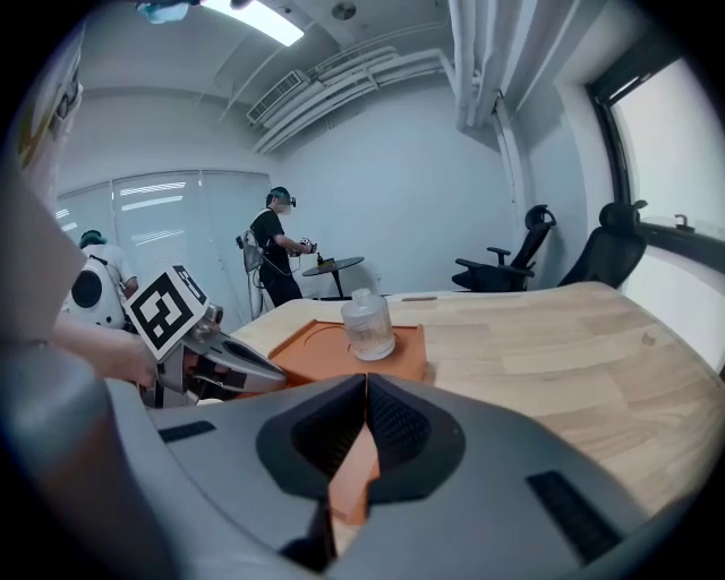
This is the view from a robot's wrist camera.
i need the depth for the point at (x=370, y=257)
Report lengths in metres. Number only. 2.29
Looking at this photo, is the point at (x=364, y=276) farther from the camera than the point at (x=219, y=346)? Yes
From where this photo was taken, how far away is the point at (x=224, y=247)? Report lengths in metres. Number only. 1.79
How far is the point at (x=389, y=167) from where the picture was taken? Report lengths in metres. Number only. 1.77
How far back from the lens is the point at (x=421, y=222)? Report lengths in metres. Number only. 1.86
Estimate how far from the lens the point at (x=241, y=264) is. Report lengths in metres. Number only. 1.99
Compute the norm of the vector from the point at (x=241, y=264) to the point at (x=224, y=247). Report lengths in metres. Number only. 0.31
Please compute the straight-line distance between the point at (x=421, y=222) and the point at (x=389, y=167). Report lengths in metres. Number only. 0.78
